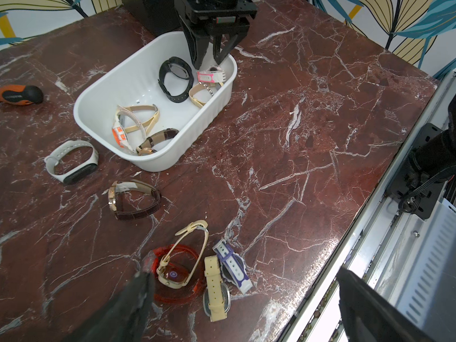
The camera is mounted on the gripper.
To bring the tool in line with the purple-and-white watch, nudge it left.
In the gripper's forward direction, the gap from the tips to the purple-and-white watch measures ten centimetres.
